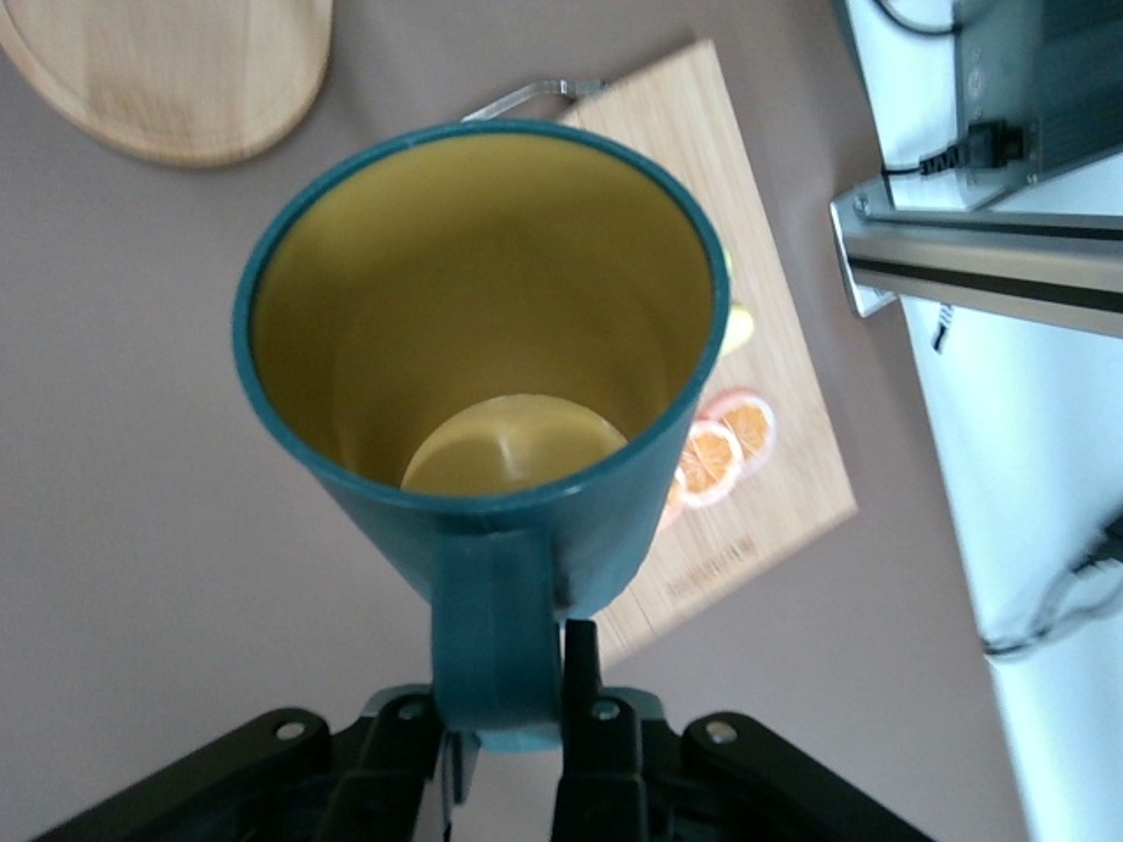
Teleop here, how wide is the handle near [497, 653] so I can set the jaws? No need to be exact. 2 centimetres
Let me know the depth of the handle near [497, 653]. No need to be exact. 10 centimetres
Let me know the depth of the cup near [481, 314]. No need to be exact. 16 centimetres
